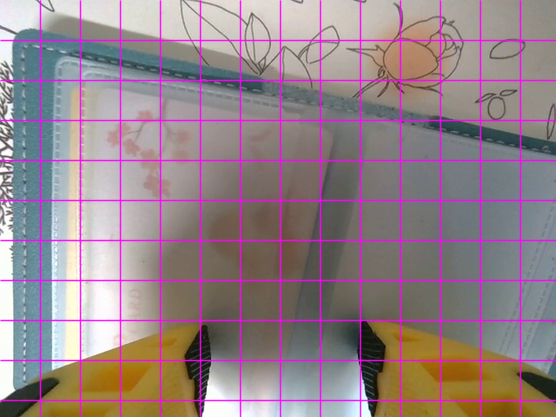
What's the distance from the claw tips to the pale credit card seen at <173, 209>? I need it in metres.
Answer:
0.046
